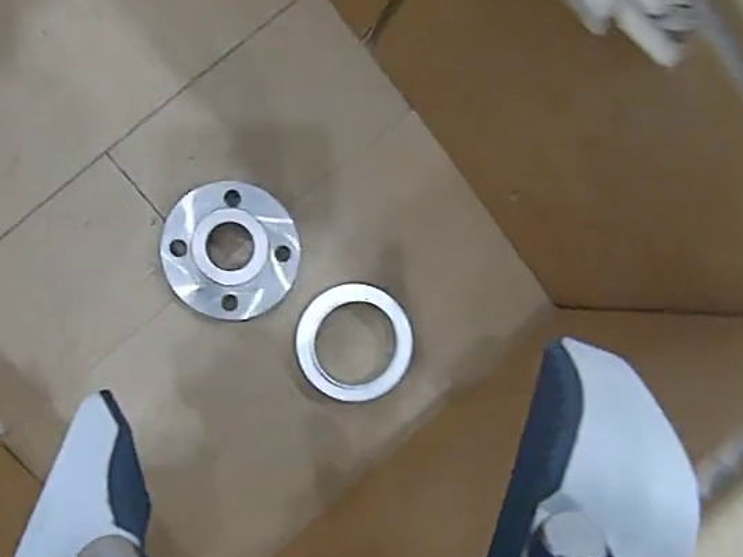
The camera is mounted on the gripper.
### Looking at the picture, what's the actual width of the round metal flanged bushing @ (226, 293)?
1. 9 cm
2. 6 cm
2.

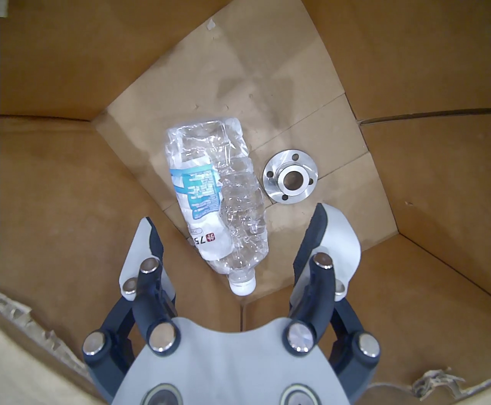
### Looking at the picture, what's the actual width of the bottle @ (210, 165)?
1. 12 cm
2. 8 cm
3. 20 cm
4. 33 cm
2.

